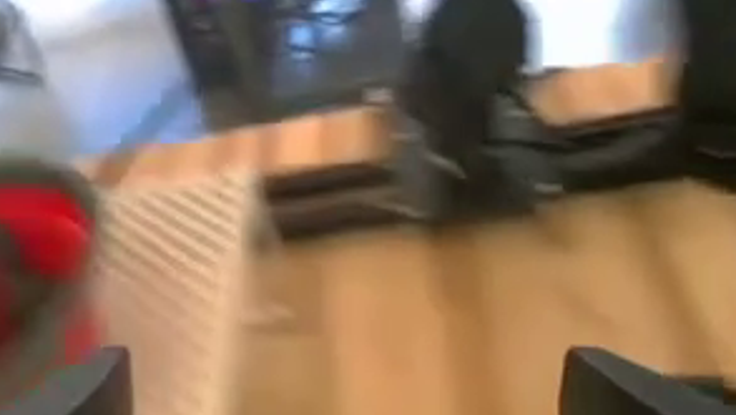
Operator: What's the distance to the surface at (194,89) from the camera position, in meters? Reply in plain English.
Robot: From where the picture was taken, the surface at (194,89) is about 2.552 m away.
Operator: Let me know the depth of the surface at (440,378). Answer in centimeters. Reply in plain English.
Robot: The z-distance from the camera to the surface at (440,378) is 54.2 cm.
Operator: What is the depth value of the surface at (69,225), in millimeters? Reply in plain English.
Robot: From the viewpoint of this photo, the surface at (69,225) is 410 mm away.
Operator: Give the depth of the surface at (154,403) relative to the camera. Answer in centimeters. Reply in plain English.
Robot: The camera is separated from the surface at (154,403) by 38.5 cm.
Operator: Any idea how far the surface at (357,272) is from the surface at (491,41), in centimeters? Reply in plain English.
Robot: The actual distance between the surface at (357,272) and the surface at (491,41) is close to 19.8 cm.
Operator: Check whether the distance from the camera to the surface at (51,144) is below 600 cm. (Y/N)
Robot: Y
